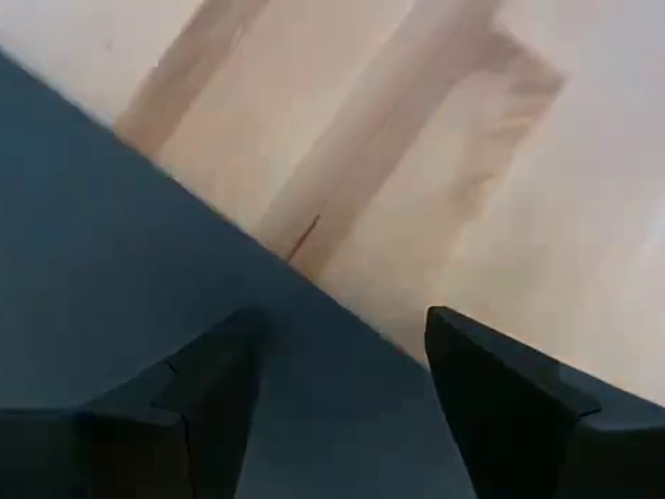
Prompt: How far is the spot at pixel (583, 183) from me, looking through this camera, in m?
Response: 0.120 m.

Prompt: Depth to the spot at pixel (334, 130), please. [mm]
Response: 112 mm.

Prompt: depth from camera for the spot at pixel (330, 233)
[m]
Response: 0.111 m.

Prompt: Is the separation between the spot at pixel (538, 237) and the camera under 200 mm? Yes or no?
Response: Yes.

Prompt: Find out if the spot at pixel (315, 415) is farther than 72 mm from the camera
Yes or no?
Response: Yes.

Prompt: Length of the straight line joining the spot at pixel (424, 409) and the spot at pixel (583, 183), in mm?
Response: 71 mm.

